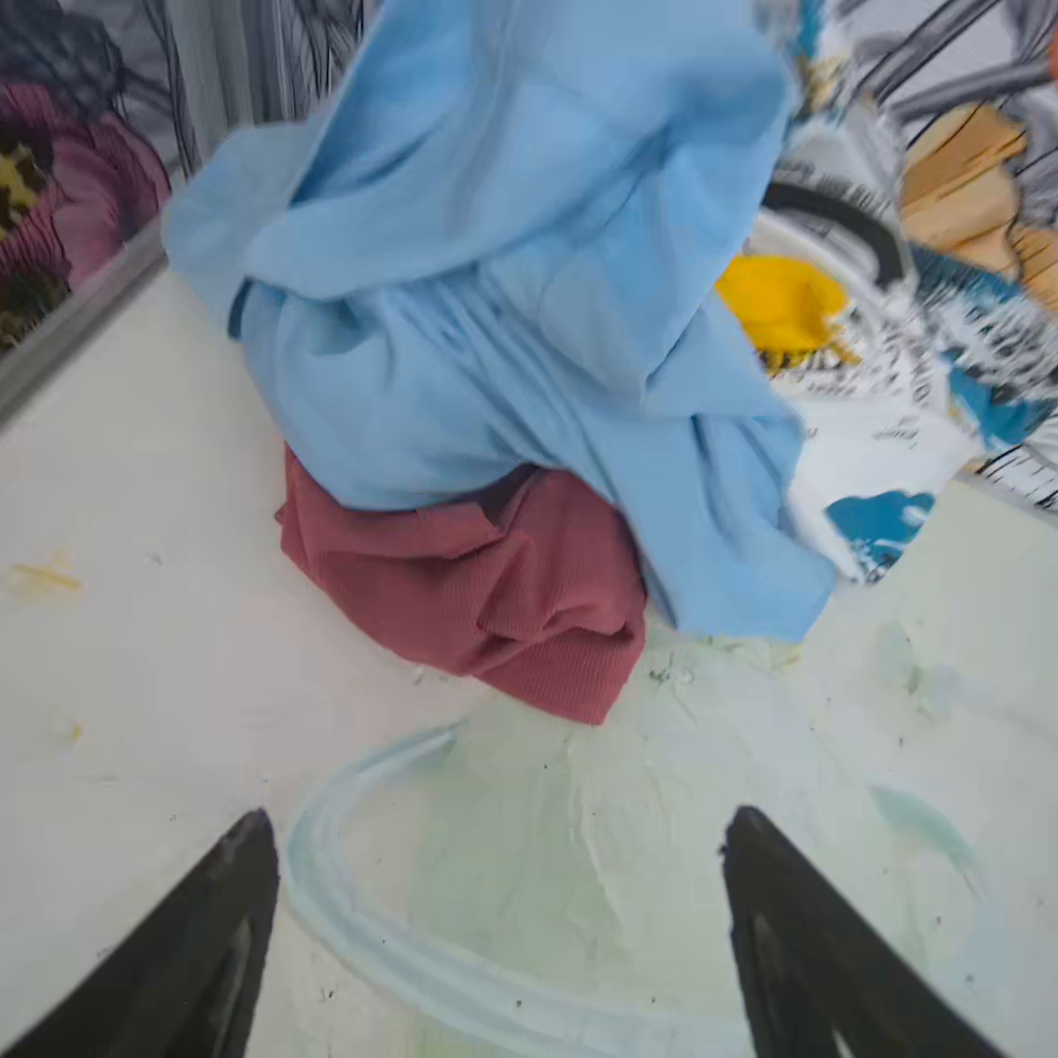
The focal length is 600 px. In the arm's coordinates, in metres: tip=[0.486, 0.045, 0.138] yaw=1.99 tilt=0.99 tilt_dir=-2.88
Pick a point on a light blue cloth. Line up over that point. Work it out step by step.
Light blue cloth: at (484, 274)
Where the gripper would land: (417, 860)
Gap right in the picture ≈ -0.002 m
Gap up in the picture ≈ 0.136 m
Picture right, in the arm's axes = (cos(yaw), sin(yaw)) = (cos(1.99), sin(1.99)) = (-0.407, 0.913)
Picture up, in the arm's axes = (-sin(yaw), cos(yaw)) = (-0.913, -0.407)
Move = gap right * picture right + gap up * picture up = -0.002 * (-0.407, 0.913) + 0.136 * (-0.913, -0.407) = (-0.123, -0.057) m
Target = tip + move = (0.486, 0.045) + (-0.123, -0.057) = (0.363, -0.012) m
Distance to move = sqrt((-0.123)^2 + (-0.057)^2) = 0.136 m
Lined up before the move (within 0.02 m)? 0.136 >= 0.02, so no
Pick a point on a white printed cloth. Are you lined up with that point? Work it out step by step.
White printed cloth: at (870, 367)
Where the gripper would land: (417, 860)
Gap right in the picture ≈ 0.136 m
Gap up in the picture ≈ 0.136 m
Picture right, in the arm's axes = (cos(yaw), sin(yaw)) = (cos(1.99), sin(1.99)) = (-0.407, 0.913)
Picture up, in the arm's axes = (-sin(yaw), cos(yaw)) = (-0.913, -0.407)
Move = gap right * picture right + gap up * picture up = 0.136 * (-0.407, 0.913) + 0.136 * (-0.913, -0.407) = (-0.180, 0.069) m
Target = tip + move = (0.486, 0.045) + (-0.180, 0.069) = (0.306, 0.114) m
Distance to move = sqrt((-0.180)^2 + 0.069^2) = 0.193 m
Lined up (within 0.02 m)? 0.193 >= 0.02, so no
